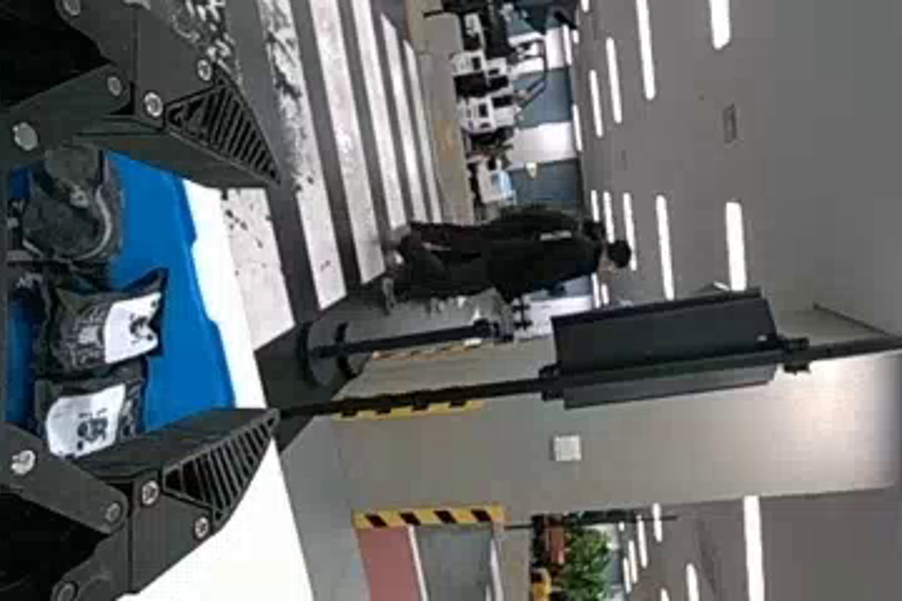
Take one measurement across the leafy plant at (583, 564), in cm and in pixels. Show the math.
Physical size ≈ 80.1 cm
Opposite edges: (566, 562), (606, 568)
Apparent size = √((606 − 566)² + (568 − 562)²) = 40 px
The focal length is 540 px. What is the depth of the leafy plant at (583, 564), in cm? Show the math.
Depth = focal length × physical size ÷ apparent size = 540 × 80.1 ÷ 40 = 1081.3 cm
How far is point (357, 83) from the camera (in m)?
3.99
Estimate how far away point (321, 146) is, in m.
3.15
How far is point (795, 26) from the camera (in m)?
3.07
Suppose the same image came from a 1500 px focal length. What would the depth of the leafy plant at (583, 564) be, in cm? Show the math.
Depth = focal length × physical size ÷ apparent size = 1500 × 80.1 ÷ 40 = 3003.7 cm
